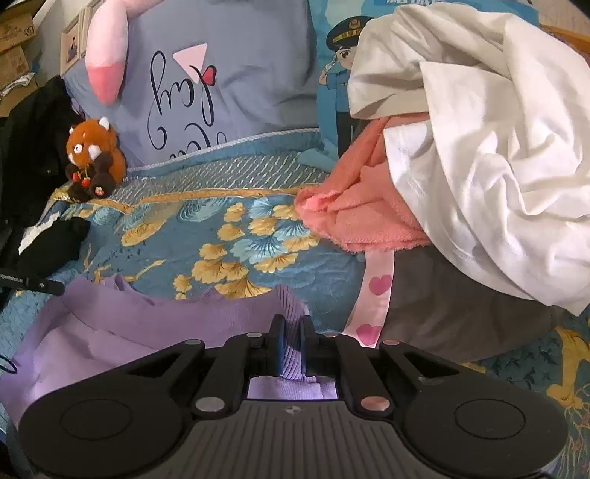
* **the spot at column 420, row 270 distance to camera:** 22.8 cm
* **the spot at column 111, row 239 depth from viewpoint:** 45.1 cm
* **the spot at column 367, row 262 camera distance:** 26.6 cm
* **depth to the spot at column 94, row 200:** 60.5 cm
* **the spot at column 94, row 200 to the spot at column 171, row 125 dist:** 28.9 cm
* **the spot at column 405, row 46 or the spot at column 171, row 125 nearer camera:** The spot at column 405, row 46
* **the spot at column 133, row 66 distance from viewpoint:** 55.6 cm
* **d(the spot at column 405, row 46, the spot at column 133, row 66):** 70.0 cm
